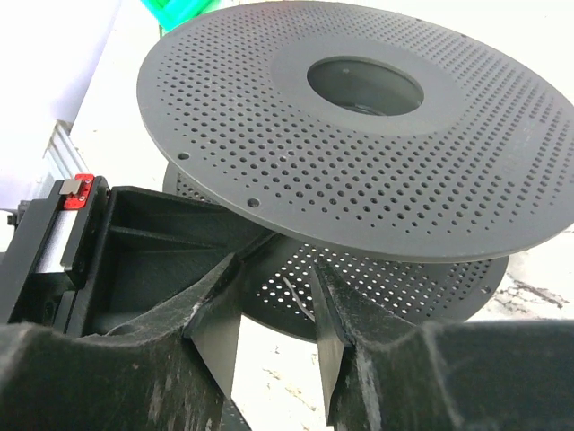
Q1. What distance is the dark grey perforated spool seen at (359,153) from the camera at (inches)? A rough figure will do. Just the number.
A1. 5

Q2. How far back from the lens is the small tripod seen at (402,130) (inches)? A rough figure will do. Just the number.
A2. not in view

